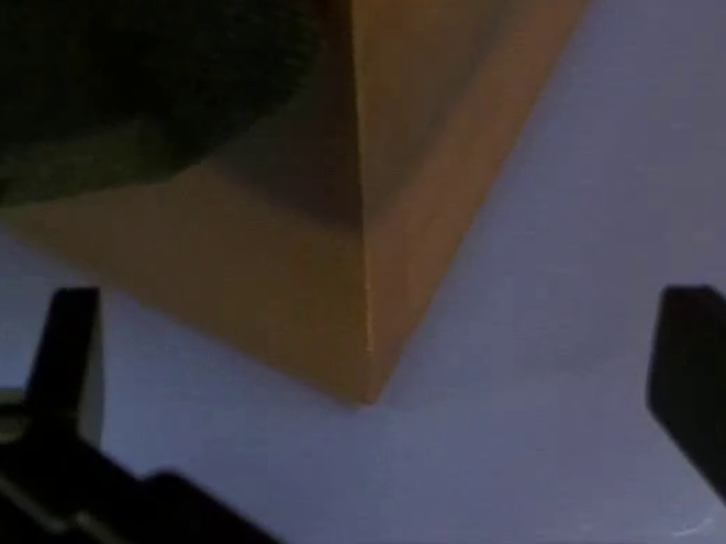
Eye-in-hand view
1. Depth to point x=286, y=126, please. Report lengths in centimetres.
approx. 26.4 cm
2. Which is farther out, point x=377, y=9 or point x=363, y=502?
point x=363, y=502
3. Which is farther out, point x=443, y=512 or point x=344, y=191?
point x=443, y=512
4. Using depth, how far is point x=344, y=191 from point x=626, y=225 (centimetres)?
approx. 24.3 cm
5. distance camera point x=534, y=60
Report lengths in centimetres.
approx. 45.1 cm
